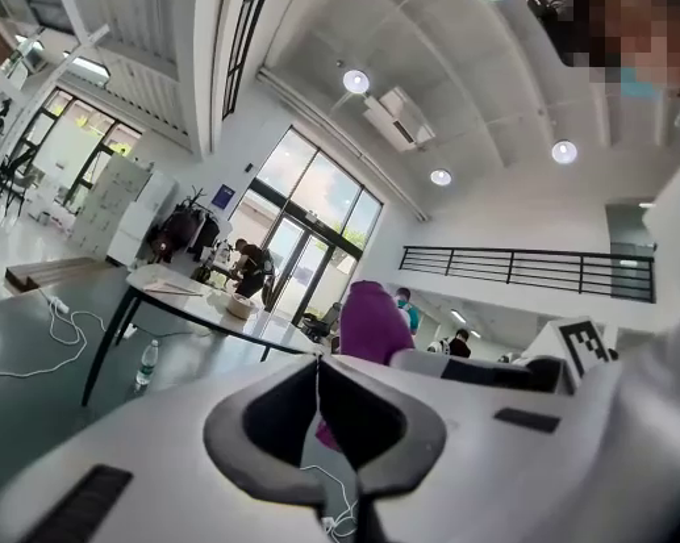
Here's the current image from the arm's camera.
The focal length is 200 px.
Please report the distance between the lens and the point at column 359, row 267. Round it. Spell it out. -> five hundred fifty-eight centimetres
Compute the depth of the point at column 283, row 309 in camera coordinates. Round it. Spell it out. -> four hundred seventy centimetres
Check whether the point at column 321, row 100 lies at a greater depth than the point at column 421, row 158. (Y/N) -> N
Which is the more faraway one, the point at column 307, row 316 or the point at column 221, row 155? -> the point at column 307, row 316
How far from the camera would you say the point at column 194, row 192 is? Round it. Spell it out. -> three hundred three centimetres
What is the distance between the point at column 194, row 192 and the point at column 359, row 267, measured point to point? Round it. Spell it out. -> four hundred forty-three centimetres
